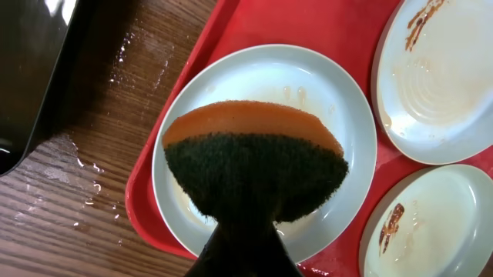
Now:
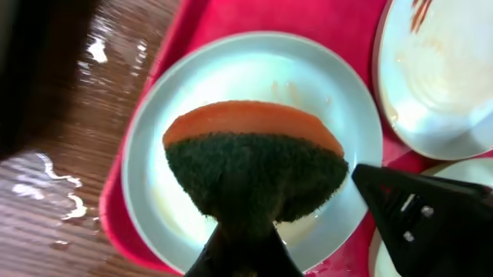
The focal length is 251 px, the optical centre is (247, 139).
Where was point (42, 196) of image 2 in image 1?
[70, 180]
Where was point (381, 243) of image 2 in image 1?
[371, 239]
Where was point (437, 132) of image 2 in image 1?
[424, 140]
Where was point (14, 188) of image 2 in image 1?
[45, 171]
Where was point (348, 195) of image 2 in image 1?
[346, 194]
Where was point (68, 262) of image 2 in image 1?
[87, 243]
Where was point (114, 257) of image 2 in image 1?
[130, 240]
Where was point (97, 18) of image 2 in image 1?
[135, 20]
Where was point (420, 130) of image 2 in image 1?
[408, 137]
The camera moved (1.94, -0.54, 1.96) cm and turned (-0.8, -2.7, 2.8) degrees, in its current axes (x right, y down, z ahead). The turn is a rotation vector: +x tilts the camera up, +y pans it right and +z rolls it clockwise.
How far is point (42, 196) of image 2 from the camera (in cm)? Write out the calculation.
In image 1: (70, 180)
Lens distortion: small
Corrected for the turn = (70, 180) rotated by (0.8, 2.7, -2.8) degrees = (90, 183)
Shift in x = 90 - 42 = 48 px
Pixels from centre = 90 - 247 = -157 px
Depth = (focal length * move right - pixels from centre * move ahead) / shift = (251 * 1.94 - (-157) * 1.96) / 48 = (486.94 - (-307.72)) / 48 = 794.66 / 48 = 16.6 cm
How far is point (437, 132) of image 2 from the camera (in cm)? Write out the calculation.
In image 1: (424, 140)
Lens distortion: small
Corrected for the turn = (424, 140) rotated by (0.8, 2.7, -2.8) degrees = (442, 127)
Shift in x = 442 - 437 = 5 px, too small to triangulate
Estimated depth ~ 22.6 cm
